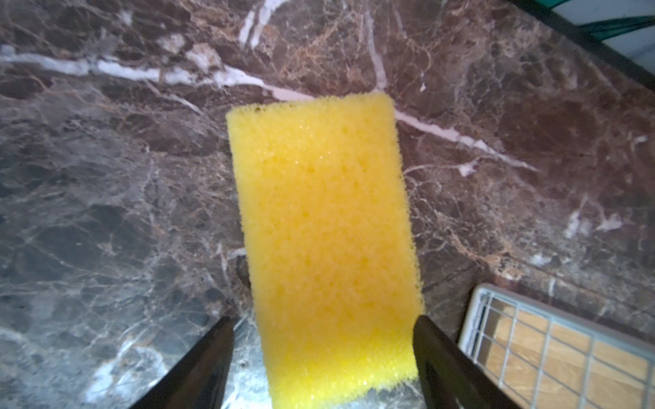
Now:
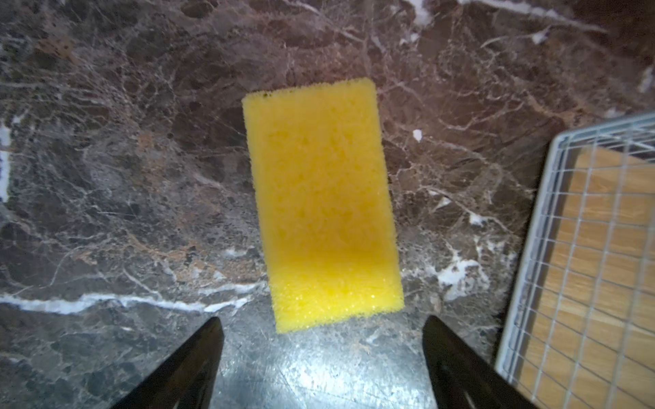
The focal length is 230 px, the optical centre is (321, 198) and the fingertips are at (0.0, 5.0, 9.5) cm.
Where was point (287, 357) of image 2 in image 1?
out of view
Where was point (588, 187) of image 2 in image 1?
[508, 359]
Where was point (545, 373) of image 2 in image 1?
out of view
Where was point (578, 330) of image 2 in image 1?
out of view
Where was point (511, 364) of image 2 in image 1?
out of view
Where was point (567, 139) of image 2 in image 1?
[489, 295]
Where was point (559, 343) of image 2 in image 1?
out of view
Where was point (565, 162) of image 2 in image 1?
[485, 323]
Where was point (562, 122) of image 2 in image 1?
[487, 267]
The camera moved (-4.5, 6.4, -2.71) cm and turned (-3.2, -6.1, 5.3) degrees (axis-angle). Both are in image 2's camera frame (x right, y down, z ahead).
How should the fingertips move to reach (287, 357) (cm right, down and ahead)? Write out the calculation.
In image 1: out of view, so can't triangulate
Estimated depth ~ 13.8 cm
Right of the camera ~ -2.1 cm
Down from the camera ~ 8.9 cm
From the fingertips = (right, down, depth) - fingertips = (-2.1, 8.9, 13.8) - (0.0, 5.0, 9.5) = (-2.1, 3.9, 4.3) cm
Between the fingers? no
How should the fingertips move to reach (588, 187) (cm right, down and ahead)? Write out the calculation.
In image 1: (508, 359)
Lens distortion: small
Without the rotation = (508, 359) rotated by (3.2, 6.1, -5.3) degrees = (560, 336)
Disparity in y = 336 - 187 = 149 px
Pixels from centre = 336 - 198 = 138 px
Depth = (focal length * move down - pixels from centre * move ahead) / disparity = (230 * 6.4 - 138 * (-2.71)) / 149 = (1472 - (-373.98)) / 149 = 1845.98 / 149 = 12.4 cm
Right of the camera ~ 14.5 cm
Down from the camera ~ -0.5 cm
From the fingertips = (right, down, depth) - fingertips = (14.5, -0.5, 12.4) - (0.0, 5.0, 9.5) = (14.5, -5.5, 2.9) cm
Between the fingers? no
